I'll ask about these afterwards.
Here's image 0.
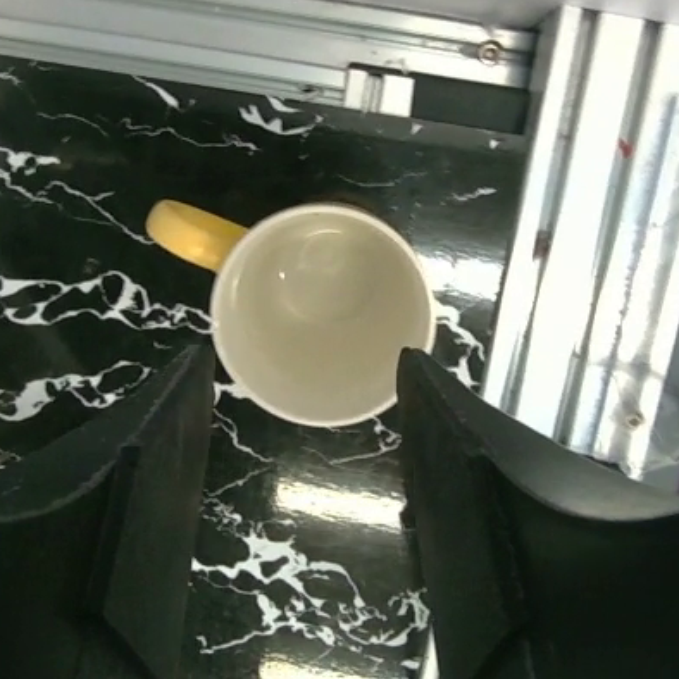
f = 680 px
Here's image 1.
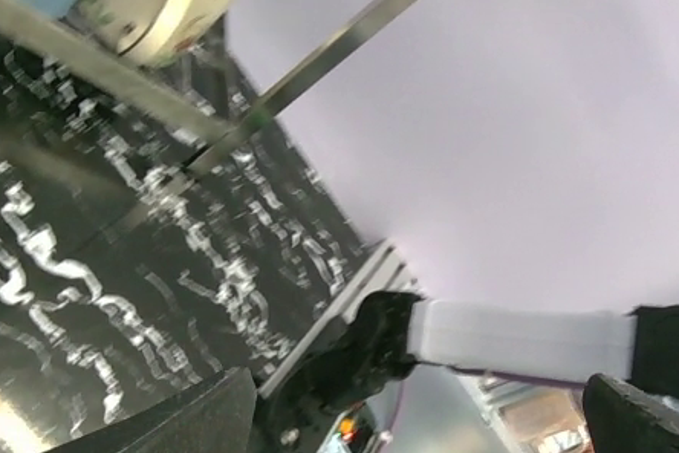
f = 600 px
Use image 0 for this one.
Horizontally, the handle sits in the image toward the left.
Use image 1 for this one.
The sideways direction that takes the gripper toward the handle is left.
